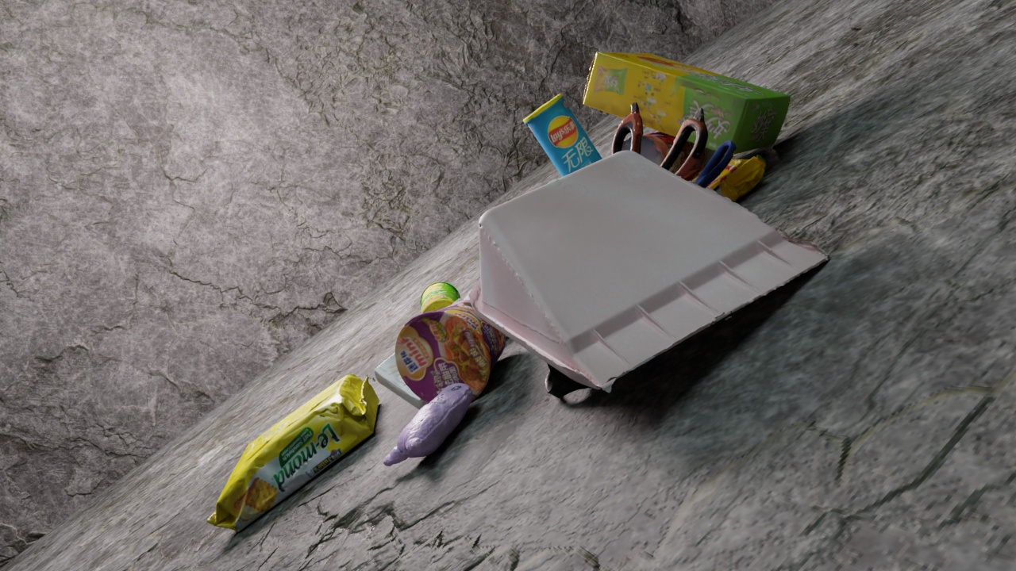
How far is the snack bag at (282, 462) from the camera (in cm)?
97.5
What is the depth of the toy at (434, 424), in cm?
73.0
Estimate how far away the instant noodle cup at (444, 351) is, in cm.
82.2
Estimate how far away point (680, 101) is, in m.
0.88
